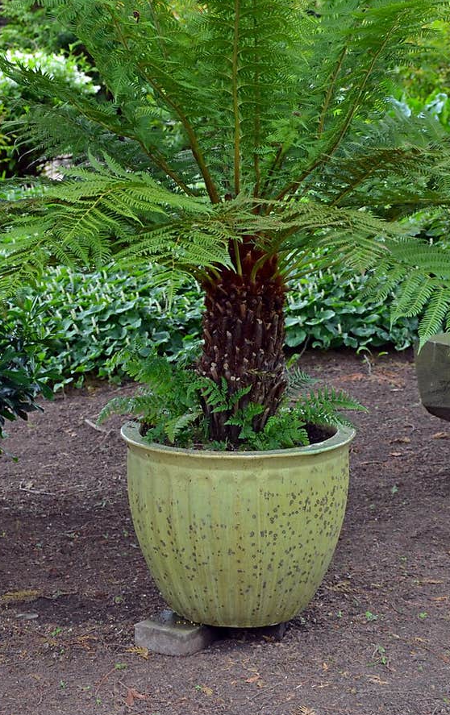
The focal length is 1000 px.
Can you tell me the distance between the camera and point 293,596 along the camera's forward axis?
2931 millimetres

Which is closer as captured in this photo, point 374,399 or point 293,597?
point 293,597

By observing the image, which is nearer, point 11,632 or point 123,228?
point 123,228

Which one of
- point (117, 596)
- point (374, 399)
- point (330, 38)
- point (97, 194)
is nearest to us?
point (97, 194)

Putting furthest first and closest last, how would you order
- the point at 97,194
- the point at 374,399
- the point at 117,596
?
the point at 374,399 > the point at 117,596 > the point at 97,194

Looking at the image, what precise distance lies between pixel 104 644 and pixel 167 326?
304cm

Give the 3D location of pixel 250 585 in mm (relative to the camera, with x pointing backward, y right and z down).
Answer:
(-2837, 72, 644)

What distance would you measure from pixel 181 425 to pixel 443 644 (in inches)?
39.8

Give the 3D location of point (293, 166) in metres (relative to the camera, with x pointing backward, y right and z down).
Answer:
(-2.98, 0.21, -0.57)

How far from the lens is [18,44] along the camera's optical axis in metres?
12.1

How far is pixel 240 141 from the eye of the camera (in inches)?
114

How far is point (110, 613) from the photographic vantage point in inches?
128

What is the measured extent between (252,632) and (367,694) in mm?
496

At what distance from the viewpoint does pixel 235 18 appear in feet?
8.57

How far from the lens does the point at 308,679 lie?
9.11ft

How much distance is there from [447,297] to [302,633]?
3.93 feet

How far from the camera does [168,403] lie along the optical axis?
3023 mm

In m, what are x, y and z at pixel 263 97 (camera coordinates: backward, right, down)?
(-2.76, 0.11, -0.72)

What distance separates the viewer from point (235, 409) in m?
2.91

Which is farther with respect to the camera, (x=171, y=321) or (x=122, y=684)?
(x=171, y=321)

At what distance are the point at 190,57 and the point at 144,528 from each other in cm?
134

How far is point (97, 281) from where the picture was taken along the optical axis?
6424 millimetres

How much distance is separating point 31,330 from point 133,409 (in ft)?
3.52
